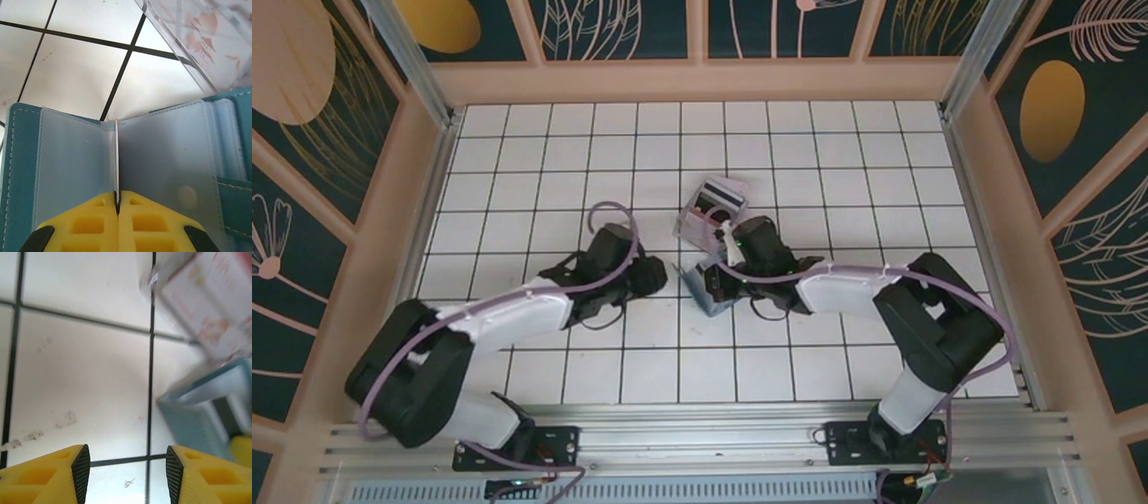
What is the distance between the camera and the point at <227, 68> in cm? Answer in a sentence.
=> It's about 9.8 cm away.
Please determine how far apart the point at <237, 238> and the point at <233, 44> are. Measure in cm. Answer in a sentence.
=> I get 7.8 cm.
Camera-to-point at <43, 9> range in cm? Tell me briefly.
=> 19.8 cm from the camera.
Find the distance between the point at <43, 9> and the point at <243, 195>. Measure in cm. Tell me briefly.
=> 22.1 cm
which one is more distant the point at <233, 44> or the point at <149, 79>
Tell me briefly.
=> the point at <149, 79>
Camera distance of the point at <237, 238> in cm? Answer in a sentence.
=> It's about 7.9 cm away.
